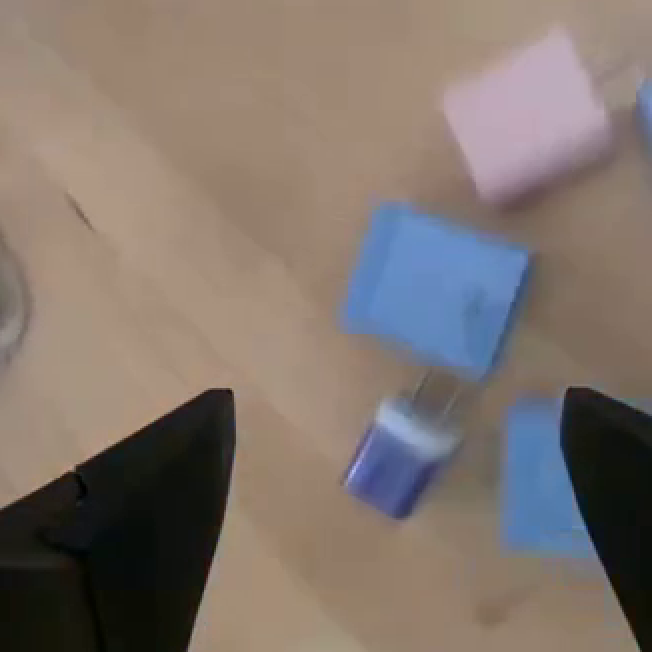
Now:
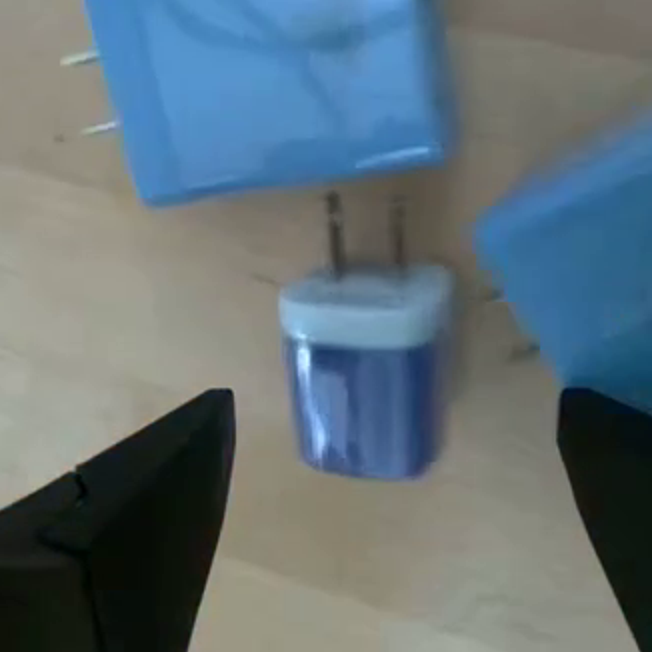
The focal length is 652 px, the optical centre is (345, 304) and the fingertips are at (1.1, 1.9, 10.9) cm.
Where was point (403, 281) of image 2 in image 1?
[442, 426]
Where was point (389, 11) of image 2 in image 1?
[500, 305]
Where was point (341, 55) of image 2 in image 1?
[468, 321]
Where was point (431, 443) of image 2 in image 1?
[412, 506]
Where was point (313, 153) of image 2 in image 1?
[432, 342]
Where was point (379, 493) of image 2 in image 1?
[369, 522]
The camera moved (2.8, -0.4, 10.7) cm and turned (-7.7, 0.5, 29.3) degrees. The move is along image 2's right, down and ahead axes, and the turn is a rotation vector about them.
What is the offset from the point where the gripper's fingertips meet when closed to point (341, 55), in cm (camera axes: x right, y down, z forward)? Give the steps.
Same point in image 1: (468, 321)
Lens distortion: small
Corrected for the turn = (468, 321) rotated by (7.7, -0.5, -29.3) degrees = (434, 175)
Shift in y = 175 - 55 = 120 px
Pixels from centre = 175 - 304 = -129 px
Depth = (focal length * move down - pixels from centre * move ahead) / shift = (652 * (-0.4) - (-129) * 10.7) / 120 = (-260.8 - (-1380.3)) / 120 = 1119.5 / 120 = 9.3 cm
Right of the camera = (x - centre x) * depth / focal length = (341 - 345) * 9.3 / 652 = -0.1 cm
Down from the camera = (y - centre y) * depth / focal length = (55 - 304) * 9.3 / 652 = -3.6 cm
Offset = (right, down, depth) - fingertips = (-0.1, -3.6, 9.3) - (1.1, 1.9, 10.9) = (-1.2, -5.5, -1.6) cm
If I closed now, would that point be between the fingertips? no
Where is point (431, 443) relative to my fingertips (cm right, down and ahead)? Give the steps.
Same point in image 1: (412, 506)
Lens distortion: small
Corrected for the turn = (412, 506) rotated by (7.7, -0.5, -29.3) degrees = (471, 362)
Shift in y = 362 - 443 = -81 px
Pixels from centre = 362 - 304 = 58 px
Depth = (focal length * move down - pixels from centre * move ahead) / shift = (652 * (-0.4) - 58 * 10.7) / (-81) = (-260.8 - 620.6) / (-81) = -881.4 / (-81) = 10.9 cm
Right of the camera = (x - centre x) * depth / focal length = (431 - 345) * 10.9 / 652 = 1.4 cm
Down from the camera = (y - centre y) * depth / focal length = (443 - 304) * 10.9 / 652 = 2.3 cm
Offset = (right, down, depth) - fingertips = (1.4, 2.3, 10.9) - (1.1, 1.9, 10.9) = (0.3, 0.4, 0.0) cm
If I closed now, would that point be between the fingertips? yes
